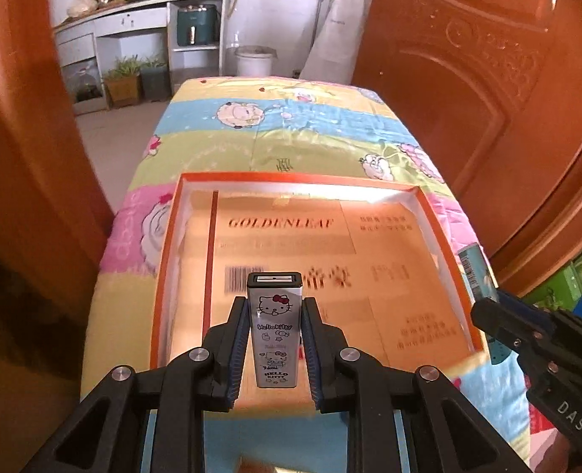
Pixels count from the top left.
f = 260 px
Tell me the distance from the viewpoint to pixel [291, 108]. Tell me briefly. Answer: It's roughly 45.4 cm from the lens.
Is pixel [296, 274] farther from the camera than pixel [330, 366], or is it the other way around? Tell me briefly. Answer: Pixel [296, 274] is further.
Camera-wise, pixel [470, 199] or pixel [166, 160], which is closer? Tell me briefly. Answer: Going with pixel [166, 160].
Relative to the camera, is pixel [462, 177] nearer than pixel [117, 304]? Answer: no
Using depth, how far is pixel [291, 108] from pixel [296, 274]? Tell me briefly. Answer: They're about 42.1 cm apart.
